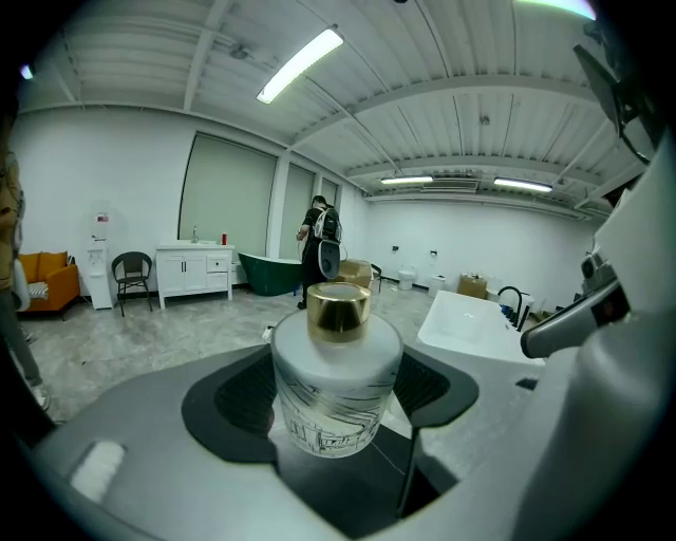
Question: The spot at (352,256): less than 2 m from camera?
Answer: No

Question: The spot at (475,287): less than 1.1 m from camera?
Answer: No

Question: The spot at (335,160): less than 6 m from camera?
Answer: Yes

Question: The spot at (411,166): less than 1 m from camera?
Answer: No

